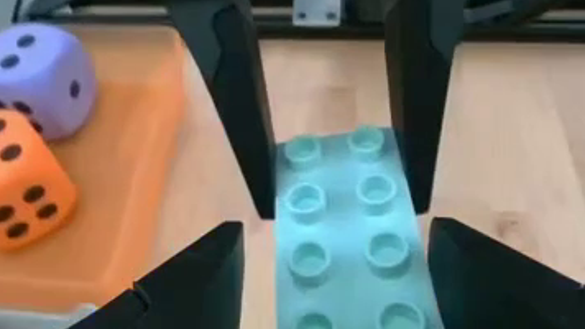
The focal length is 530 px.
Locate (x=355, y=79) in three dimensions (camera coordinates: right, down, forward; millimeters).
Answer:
(63, -85, 533)

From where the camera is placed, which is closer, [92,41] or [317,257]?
[317,257]

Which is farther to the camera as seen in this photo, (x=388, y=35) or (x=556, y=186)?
(x=556, y=186)

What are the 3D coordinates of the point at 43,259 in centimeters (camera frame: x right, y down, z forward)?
(-20.1, 7.6, 42.8)

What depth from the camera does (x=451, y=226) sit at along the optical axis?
0.101 meters

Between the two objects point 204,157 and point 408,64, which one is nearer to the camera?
point 408,64

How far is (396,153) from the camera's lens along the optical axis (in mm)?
132

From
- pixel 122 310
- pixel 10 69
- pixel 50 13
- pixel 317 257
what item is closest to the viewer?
pixel 122 310

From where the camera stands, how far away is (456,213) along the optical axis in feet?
1.446

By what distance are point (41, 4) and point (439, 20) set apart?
1.914 ft

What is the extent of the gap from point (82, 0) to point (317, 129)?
321 millimetres

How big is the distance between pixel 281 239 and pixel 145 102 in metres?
0.434

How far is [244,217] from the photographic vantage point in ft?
1.464

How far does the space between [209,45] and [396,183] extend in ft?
0.177

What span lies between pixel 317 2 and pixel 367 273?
0.498 metres

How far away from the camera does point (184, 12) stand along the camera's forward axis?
11.9 centimetres

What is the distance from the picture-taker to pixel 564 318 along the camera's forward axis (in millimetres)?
65

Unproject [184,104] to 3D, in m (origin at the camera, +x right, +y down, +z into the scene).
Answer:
(-0.106, -0.059, 0.519)

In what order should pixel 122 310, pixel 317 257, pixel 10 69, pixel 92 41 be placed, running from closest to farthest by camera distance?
pixel 122 310 < pixel 317 257 < pixel 10 69 < pixel 92 41

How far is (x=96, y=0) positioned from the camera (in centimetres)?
60.0

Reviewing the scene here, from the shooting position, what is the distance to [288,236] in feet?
0.397

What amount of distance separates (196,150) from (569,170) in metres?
0.329

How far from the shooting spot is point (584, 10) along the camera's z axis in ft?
1.860
